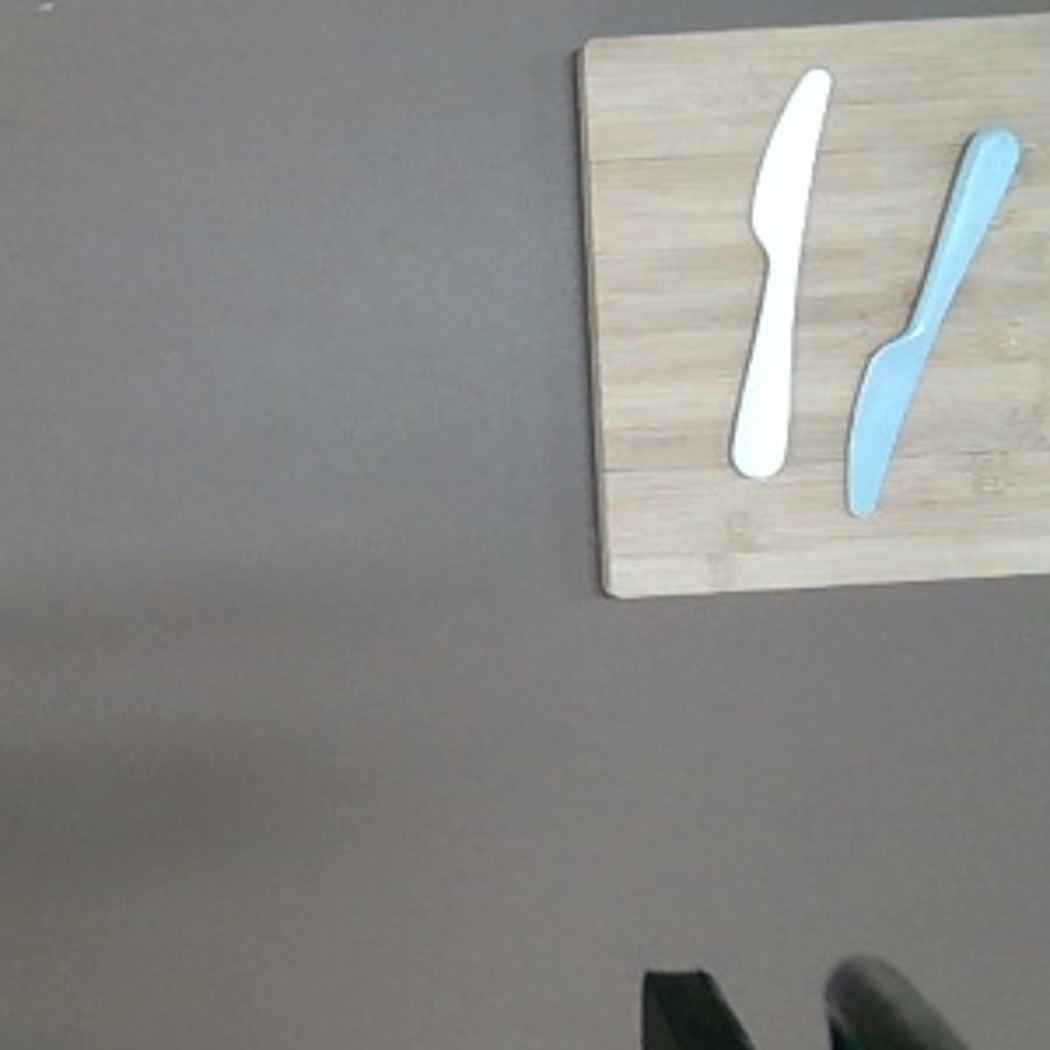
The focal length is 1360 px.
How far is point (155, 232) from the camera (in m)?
0.587
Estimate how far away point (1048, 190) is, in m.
0.575
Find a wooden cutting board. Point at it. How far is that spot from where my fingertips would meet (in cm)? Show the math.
Where the fingertips would meet: at (241, 995), depth ≈ 16.4 cm
Wooden cutting board: at (1048, 460), depth ≈ 58.3 cm
Forward = object depth − fingertip depth = 58.3 − 16.4 = 41.9 cm
Right of the fingertips ≈ 32.1 cm
Down from the fingertips ≈ -7.8 cm
Straight-line distance = √(forward² + right² + down²) = √(41.9² + 32.1² + (-7.8)²) = 53.4 cm
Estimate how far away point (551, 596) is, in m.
0.596
